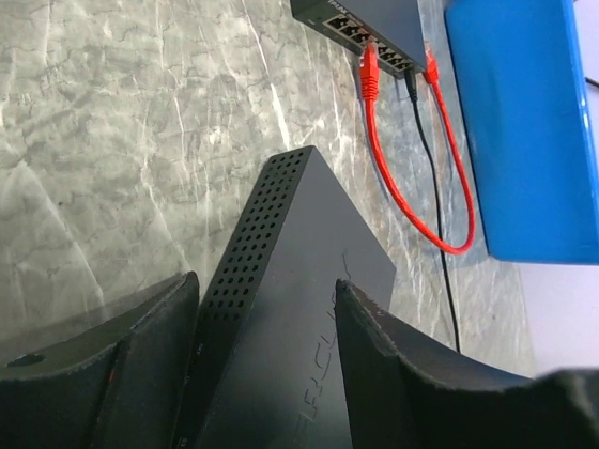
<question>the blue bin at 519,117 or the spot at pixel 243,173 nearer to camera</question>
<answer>Going with the spot at pixel 243,173.</answer>
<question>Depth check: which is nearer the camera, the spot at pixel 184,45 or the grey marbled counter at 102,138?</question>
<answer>It's the grey marbled counter at 102,138.</answer>
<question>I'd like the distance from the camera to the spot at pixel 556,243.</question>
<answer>Looks like 498 mm.</answer>
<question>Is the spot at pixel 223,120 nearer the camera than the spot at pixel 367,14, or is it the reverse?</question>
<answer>The spot at pixel 223,120 is closer to the camera.</answer>
